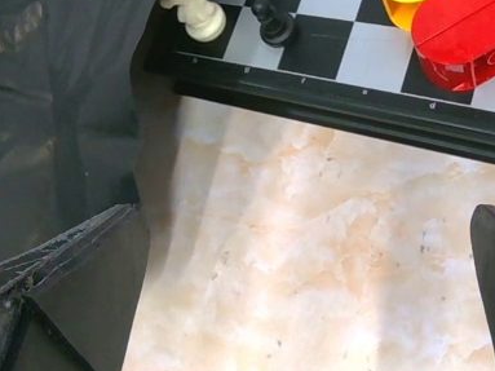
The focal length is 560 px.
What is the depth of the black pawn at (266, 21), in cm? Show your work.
True size ≈ 2.7 cm
Endpoints: (250, 10), (292, 38)
Apparent size = √((292 − 250)² + (38 − 10)²) = 50 px
Depth = focal length × true size ÷ apparent size = 560 × 2.7 ÷ 50 = 30.2 cm
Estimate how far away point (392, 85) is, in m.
0.286
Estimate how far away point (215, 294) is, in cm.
32.2
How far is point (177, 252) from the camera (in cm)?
33.7
